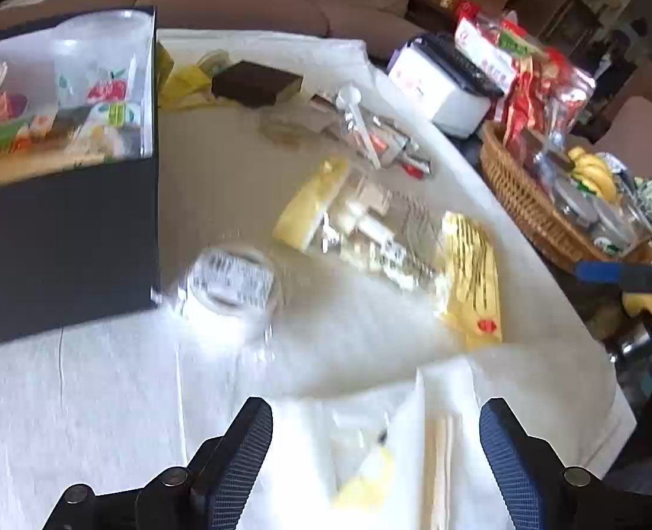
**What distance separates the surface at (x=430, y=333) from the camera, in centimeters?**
It's 27.6 cm away.

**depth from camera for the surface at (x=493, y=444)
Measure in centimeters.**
The surface at (x=493, y=444) sits about 8.9 cm away.

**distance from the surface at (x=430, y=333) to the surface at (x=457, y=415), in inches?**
4.1 in

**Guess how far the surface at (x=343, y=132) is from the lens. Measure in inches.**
Its depth is about 15.6 in.

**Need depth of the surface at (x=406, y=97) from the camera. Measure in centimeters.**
55.6 cm from the camera.

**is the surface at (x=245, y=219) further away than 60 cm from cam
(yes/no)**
No

